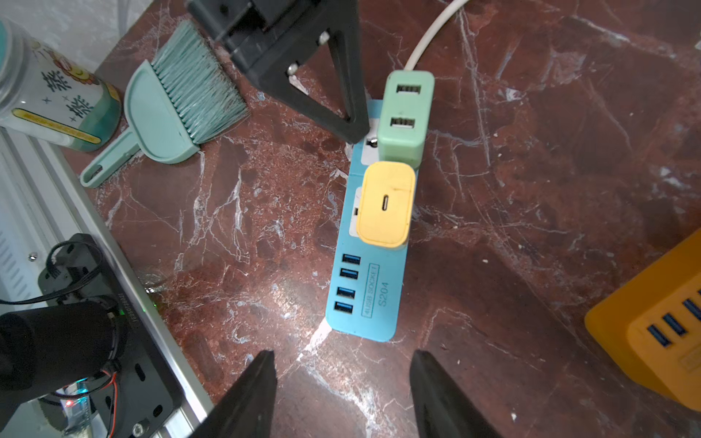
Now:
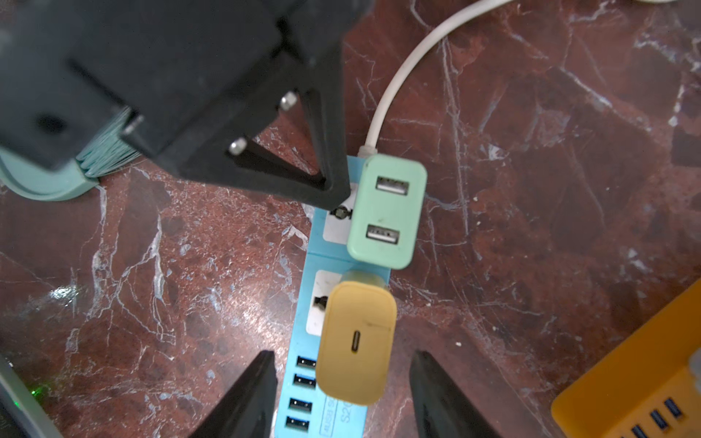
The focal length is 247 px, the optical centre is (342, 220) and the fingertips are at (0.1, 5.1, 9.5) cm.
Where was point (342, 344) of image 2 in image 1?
[375, 204]
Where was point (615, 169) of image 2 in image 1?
[638, 96]
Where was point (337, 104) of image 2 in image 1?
[356, 44]
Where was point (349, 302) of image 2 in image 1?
[379, 175]
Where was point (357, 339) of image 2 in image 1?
[386, 202]
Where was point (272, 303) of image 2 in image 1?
[322, 230]
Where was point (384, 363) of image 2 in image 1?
[407, 219]
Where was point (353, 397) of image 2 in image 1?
[384, 242]
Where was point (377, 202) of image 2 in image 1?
[398, 101]
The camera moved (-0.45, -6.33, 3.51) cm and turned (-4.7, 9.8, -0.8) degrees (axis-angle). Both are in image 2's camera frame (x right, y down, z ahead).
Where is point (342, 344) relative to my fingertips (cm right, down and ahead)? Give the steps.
In image 1: (375, 204)
Lens distortion: small
Corrected for the turn = (375, 204) rotated by (4.7, -9.8, 0.8) degrees = (333, 184)
Parallax in y = 184 − 344 = -160 px
Pixels from centre = 184 − 220 = -36 px
Depth = (focal length × move down − pixels from centre × move ahead) ÷ parallax = (247 × (-6.33) − (-36) × 3.51) ÷ (-160) = (-1563.51 − (-126.36)) ÷ (-160) = -1437.15 ÷ (-160) = 9.0 cm
Right of the camera ≈ 0.0 cm
Down from the camera ≈ 4.2 cm
From the fingertips = (right, down, depth) − fingertips = (0.0, 4.2, 9.0) − (0.1, 5.1, 9.5) = (-0.1, -0.9, -0.5) cm
Would closing now pinch that exact spot? maybe
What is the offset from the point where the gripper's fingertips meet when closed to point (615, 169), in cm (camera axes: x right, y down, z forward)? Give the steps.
In image 1: (638, 96)
Lens distortion: small, but non-square pixels can throw off triangulation
Depth ≈ 16.7 cm
Right of the camera ≈ 18.5 cm
Down from the camera ≈ -3.2 cm
From the fingertips = (right, down, depth) − fingertips = (18.5, -3.2, 16.7) − (0.1, 5.1, 9.5) = (18.4, -8.3, 7.2) cm
Would closing now pinch that exact spot? no
